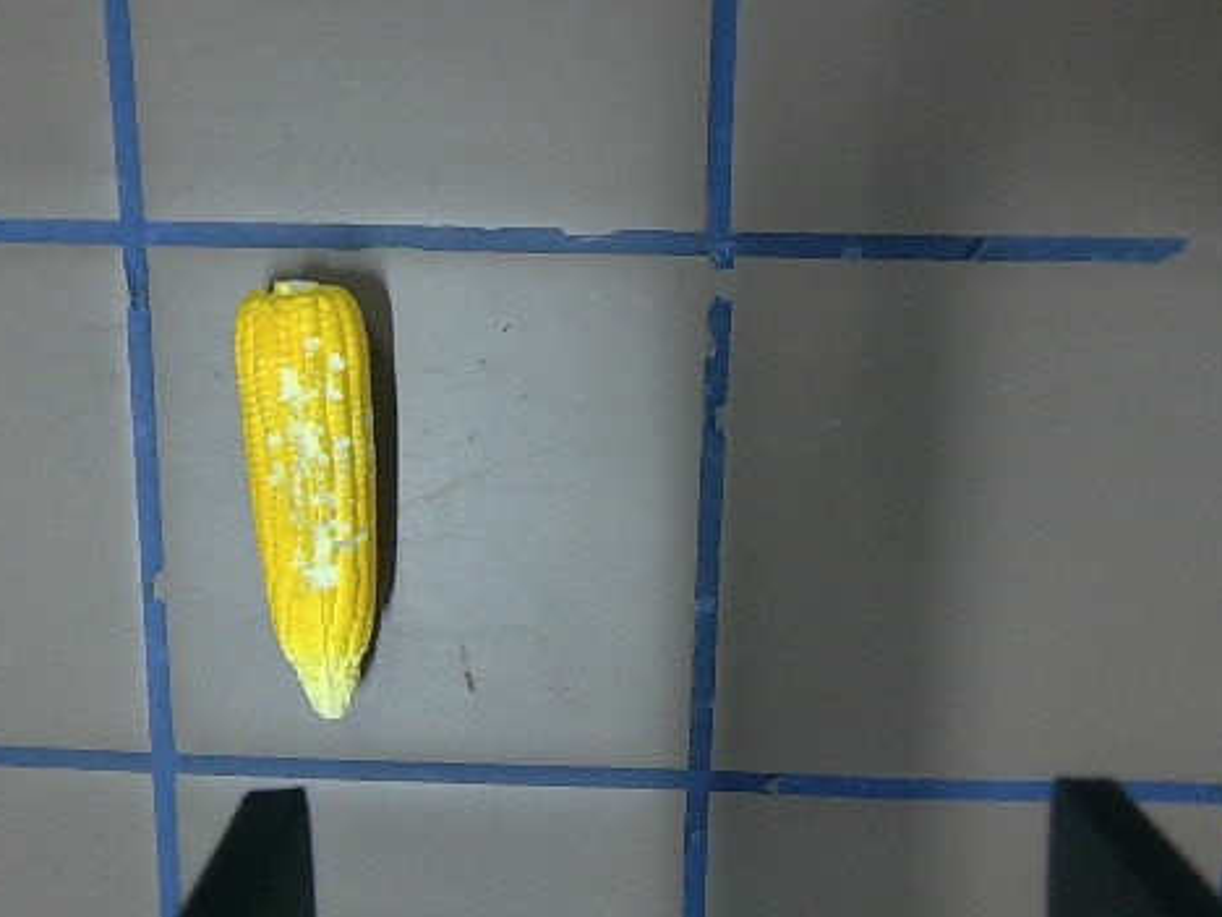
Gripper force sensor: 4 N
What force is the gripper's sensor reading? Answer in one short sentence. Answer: The gripper force sensor reads 4 N.
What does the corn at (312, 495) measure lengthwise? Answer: 0.183 m.
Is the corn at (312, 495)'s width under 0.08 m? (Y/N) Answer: Y.
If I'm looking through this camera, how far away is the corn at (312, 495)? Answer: 0.464 m.
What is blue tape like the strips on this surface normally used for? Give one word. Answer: Masking
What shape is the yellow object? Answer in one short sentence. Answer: It is long and rounded, tapering to a narrow tip at one end.
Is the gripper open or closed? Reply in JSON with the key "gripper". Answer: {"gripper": "open"}
